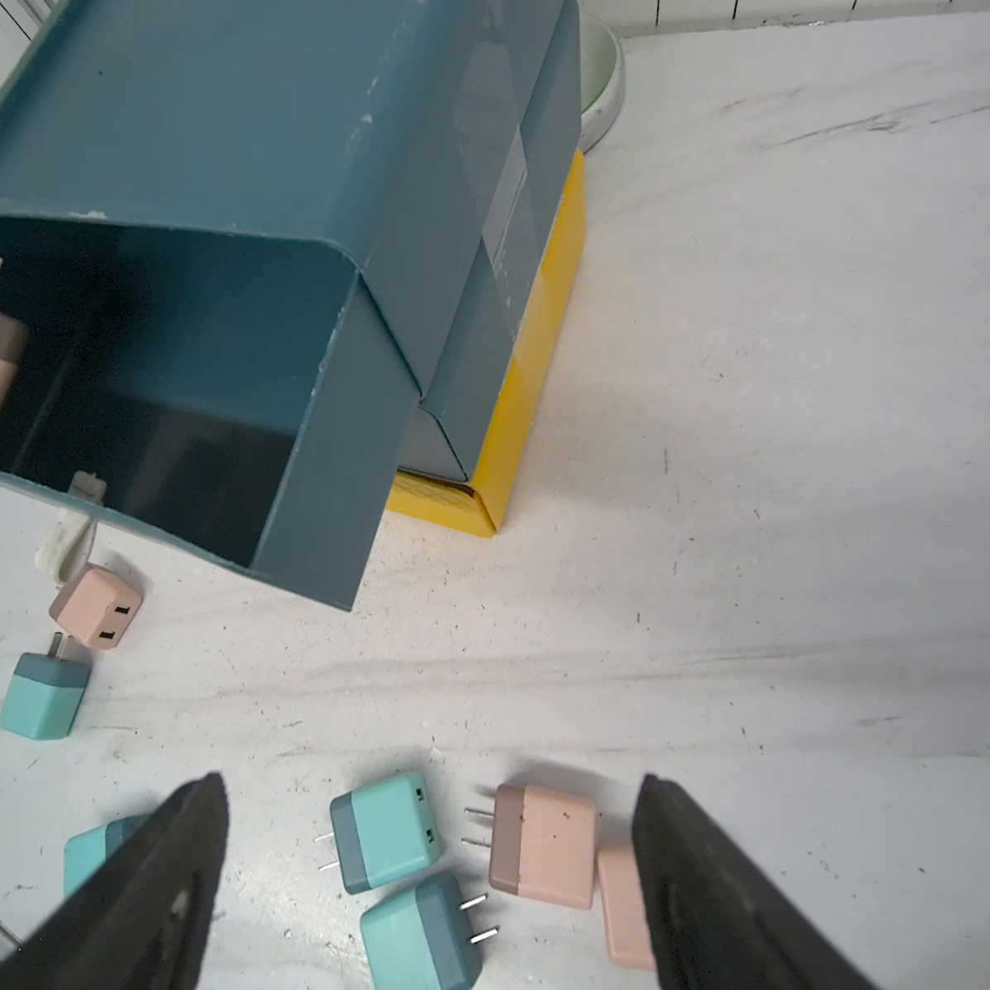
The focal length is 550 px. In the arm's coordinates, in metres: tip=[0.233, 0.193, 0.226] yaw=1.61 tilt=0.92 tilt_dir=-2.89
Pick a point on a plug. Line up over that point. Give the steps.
Plug: pixel (545, 822)
Going straight down, the gripper lands at: (546, 782)
Gap right in the picture ≈ 0.000 m
Gap up in the picture ≈ -0.015 m
Picture right, in the arm's axes = (cos(yaw), sin(yaw)) = (cos(1.61), sin(1.61)) = (-0.039, 0.999)
Picture up, in the arm's axes = (-sin(yaw), cos(yaw)) = (-0.999, -0.039)
Move = gap right · picture right + gap up · picture up = 0.000 · (-0.039, 0.999) + (-0.015) · (-0.999, -0.039) = (0.015, 0.001) m
Target = tip + move = (0.233, 0.193) + (0.015, 0.001) = (0.248, 0.194) m
Distance to move = √(0.015² + 0.001²) = 0.015 m
Lined up already (within 0.02 m)? 0.015 < 0.02, so yes
